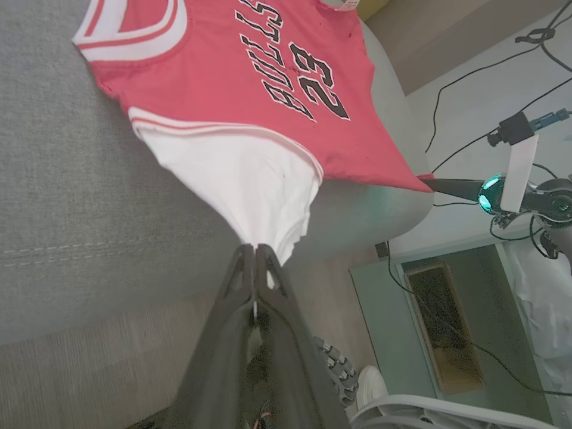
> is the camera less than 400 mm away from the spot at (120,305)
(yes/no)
yes
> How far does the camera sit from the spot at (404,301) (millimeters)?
approximately 1033 mm
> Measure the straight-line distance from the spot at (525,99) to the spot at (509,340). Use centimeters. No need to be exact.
approximately 77 cm
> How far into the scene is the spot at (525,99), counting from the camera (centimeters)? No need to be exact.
approximately 87 cm
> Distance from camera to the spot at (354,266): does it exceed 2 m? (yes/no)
no
